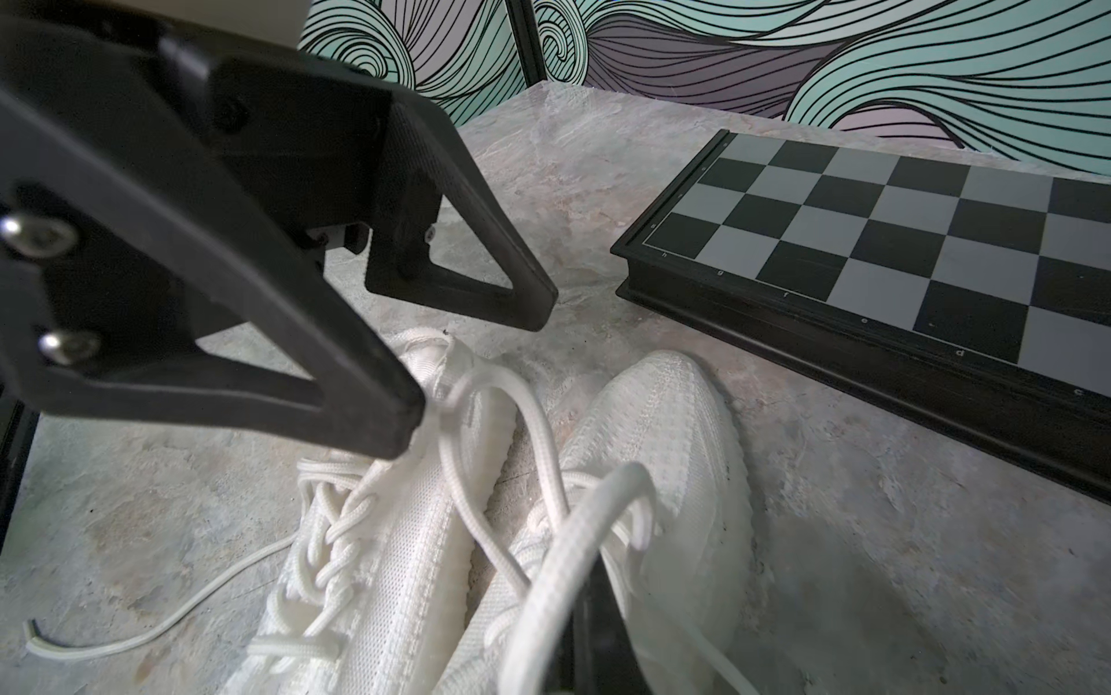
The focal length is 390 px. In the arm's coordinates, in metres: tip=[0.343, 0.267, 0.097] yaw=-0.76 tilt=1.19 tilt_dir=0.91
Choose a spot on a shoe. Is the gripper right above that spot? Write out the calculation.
Shoe: at (657, 421)
Spot straight below the gripper: (617, 626)
Gap right in the image ≈ 0.028 m
Gap up in the image ≈ 0.069 m
Image right, in the arm's axes = (cos(yaw), sin(yaw)) = (cos(-0.76), sin(-0.76)) = (0.725, -0.689)
Image up, in the arm's axes = (-sin(yaw), cos(yaw)) = (0.689, 0.725)
Move = gap right * image right + gap up * image up = 0.028 * (0.725, -0.689) + 0.069 * (0.689, 0.725) = (0.068, 0.031) m
Goal = tip + move = (0.343, 0.267) + (0.068, 0.031) = (0.411, 0.298) m
Length of the move = sqrt(0.068^2 + 0.031^2) = 0.075 m
Lined up (within 0.02 m)? 0.075 >= 0.02, so no
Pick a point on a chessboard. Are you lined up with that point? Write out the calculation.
Chessboard: at (946, 262)
Spot straight below the gripper: (617, 626)
Gap right in the image ≈ 0.179 m
Gap up in the image ≈ 0.134 m
Image right, in the arm's axes = (cos(yaw), sin(yaw)) = (cos(-0.76), sin(-0.76)) = (0.725, -0.689)
Image up, in the arm's axes = (-sin(yaw), cos(yaw)) = (0.689, 0.725)
Move = gap right * image right + gap up * image up = 0.179 * (0.725, -0.689) + 0.134 * (0.689, 0.725) = (0.222, -0.026) m
Goal = tip + move = (0.343, 0.267) + (0.222, -0.026) = (0.565, 0.241) m
Length of the move = sqrt(0.222^2 + (-0.026)^2) = 0.224 m
Lined up (within 0.02 m)? 0.224 >= 0.02, so no
